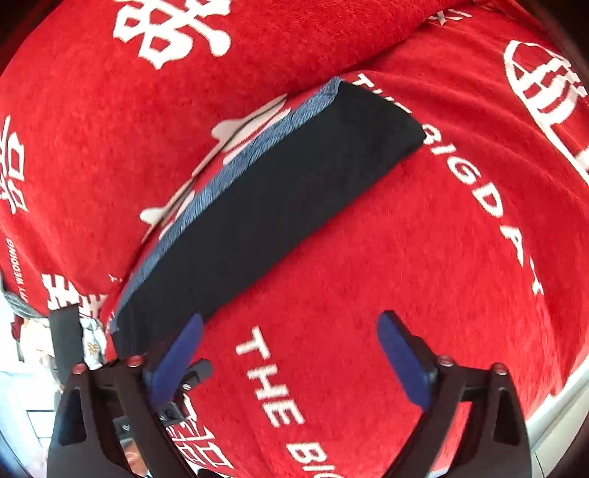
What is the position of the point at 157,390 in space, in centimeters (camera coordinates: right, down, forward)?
(-4.8, 5.1, 6.0)

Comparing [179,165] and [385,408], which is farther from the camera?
[179,165]

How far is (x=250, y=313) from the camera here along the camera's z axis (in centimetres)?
21.4

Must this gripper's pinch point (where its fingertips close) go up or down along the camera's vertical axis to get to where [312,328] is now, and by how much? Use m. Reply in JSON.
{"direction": "down", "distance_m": 0.027}

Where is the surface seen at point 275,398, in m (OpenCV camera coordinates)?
(-0.013, 0.141, 0.182)

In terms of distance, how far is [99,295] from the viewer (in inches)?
21.38

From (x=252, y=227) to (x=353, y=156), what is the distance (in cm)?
12.5

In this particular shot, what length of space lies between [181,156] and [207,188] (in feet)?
0.233

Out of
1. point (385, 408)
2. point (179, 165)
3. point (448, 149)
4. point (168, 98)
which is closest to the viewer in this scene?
point (385, 408)

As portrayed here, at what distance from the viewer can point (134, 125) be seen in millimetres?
219

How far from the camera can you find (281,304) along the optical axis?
197mm

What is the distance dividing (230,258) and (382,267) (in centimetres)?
16.1

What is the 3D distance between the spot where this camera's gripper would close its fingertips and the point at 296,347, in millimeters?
69

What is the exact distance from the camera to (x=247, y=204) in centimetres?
24.8

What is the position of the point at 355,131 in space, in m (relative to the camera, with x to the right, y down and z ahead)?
(0.063, -0.113, 0.189)

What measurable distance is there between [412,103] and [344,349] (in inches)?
10.44

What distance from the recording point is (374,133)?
0.175 metres

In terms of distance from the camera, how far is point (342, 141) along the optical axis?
19.8 centimetres

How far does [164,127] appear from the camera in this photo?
240 mm

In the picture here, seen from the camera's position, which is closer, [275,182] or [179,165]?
[275,182]

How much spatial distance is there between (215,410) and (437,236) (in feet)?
1.003

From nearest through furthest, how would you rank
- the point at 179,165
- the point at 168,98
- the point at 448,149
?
the point at 448,149, the point at 168,98, the point at 179,165

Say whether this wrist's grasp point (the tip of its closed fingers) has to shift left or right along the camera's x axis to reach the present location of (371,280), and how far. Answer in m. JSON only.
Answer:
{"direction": "right", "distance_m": 0.062}

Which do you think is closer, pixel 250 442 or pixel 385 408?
pixel 385 408

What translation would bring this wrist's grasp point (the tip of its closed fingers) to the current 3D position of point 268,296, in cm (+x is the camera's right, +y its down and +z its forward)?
(-2.0, 0.7, 7.7)

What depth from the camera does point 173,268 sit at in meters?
0.318

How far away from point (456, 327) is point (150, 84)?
15.73 inches
